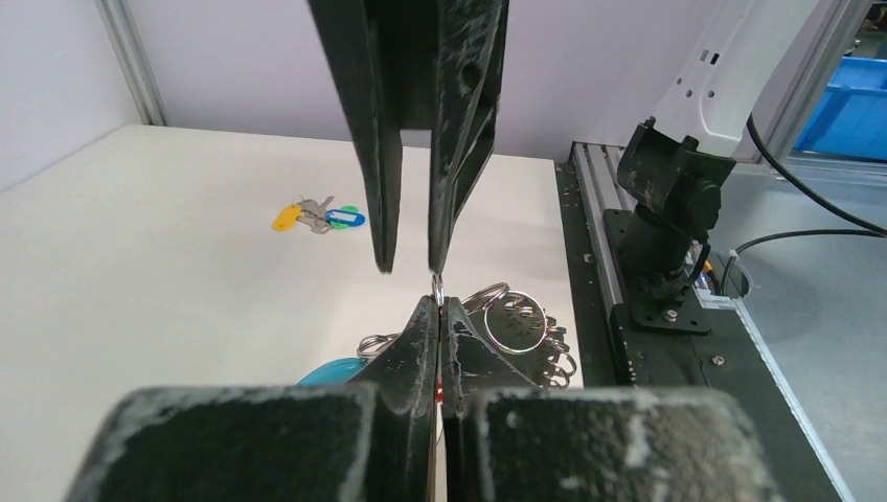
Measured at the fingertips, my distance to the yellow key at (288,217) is 17.2 inches.
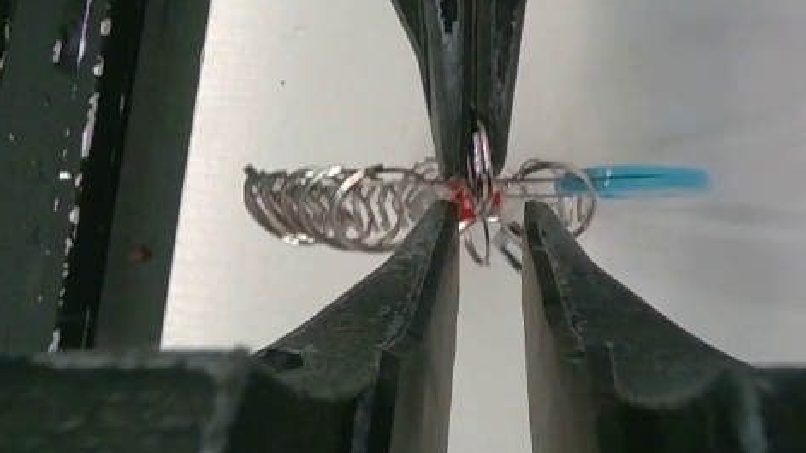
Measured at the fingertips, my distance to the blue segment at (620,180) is 7.2 inches.
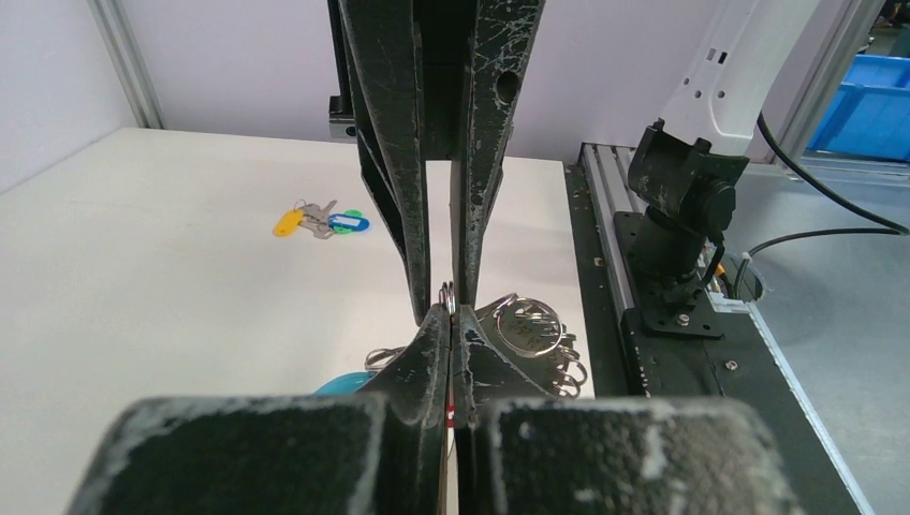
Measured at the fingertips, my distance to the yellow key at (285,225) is 17.0 inches.
